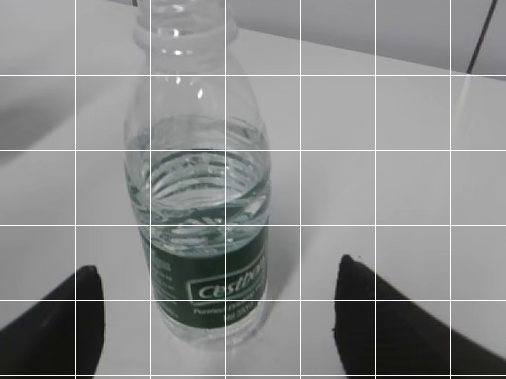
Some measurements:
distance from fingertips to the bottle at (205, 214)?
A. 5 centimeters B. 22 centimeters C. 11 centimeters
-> A
